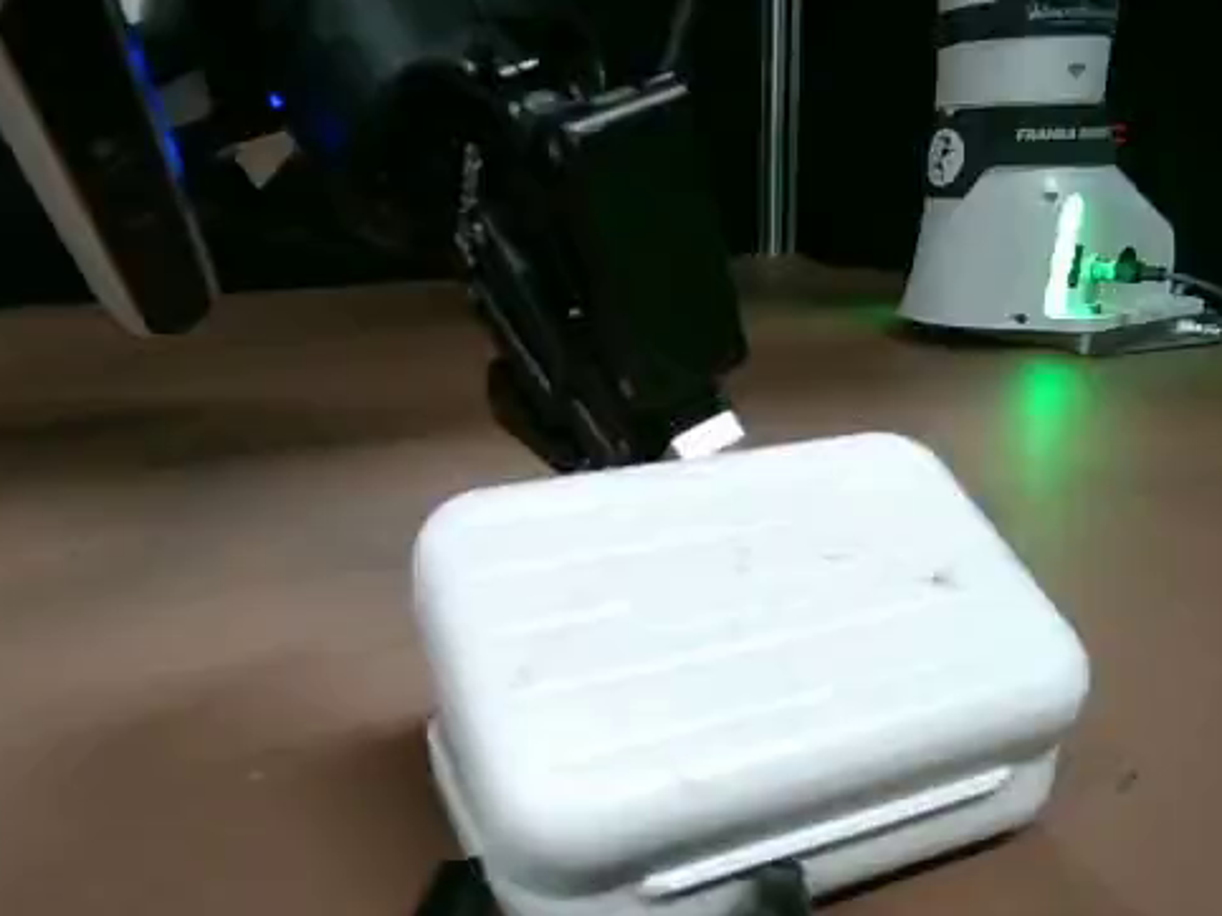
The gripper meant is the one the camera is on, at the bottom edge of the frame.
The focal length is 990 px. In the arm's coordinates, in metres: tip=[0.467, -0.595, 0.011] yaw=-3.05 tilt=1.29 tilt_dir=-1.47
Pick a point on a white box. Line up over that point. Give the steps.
White box: at (717, 666)
Going straight down, the gripper lands at: (623, 909)
Gap right in the picture ≈ 0.016 m
Gap up in the picture ≈ 0.015 m
Picture right, in the arm's axes = (cos(yaw), sin(yaw)) = (cos(-3.05), sin(-3.05)) = (-0.996, -0.091)
Picture up, in the arm's axes = (-sin(yaw), cos(yaw)) = (0.091, -0.996)
Move = gap right * picture right + gap up * picture up = 0.016 * (-0.996, -0.091) + 0.015 * (0.091, -0.996) = (-0.015, -0.016) m
Target = tip + move = (0.467, -0.595) + (-0.015, -0.016) = (0.452, -0.611) m
Length of the move = sqrt((-0.015)^2 + (-0.016)^2) = 0.022 m
Lined up before the move (within 0.02 m)? 0.022 >= 0.02, so no
